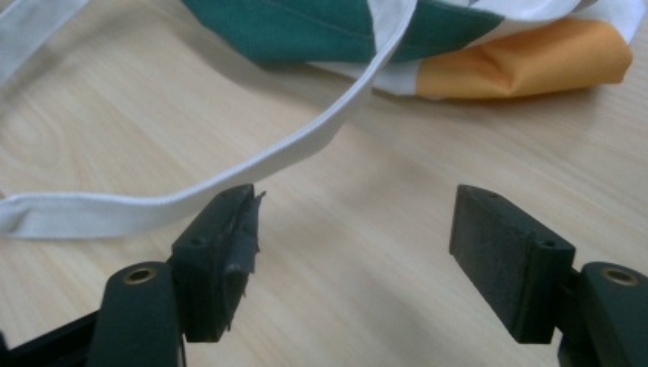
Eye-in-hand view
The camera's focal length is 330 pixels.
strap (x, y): (306,146)
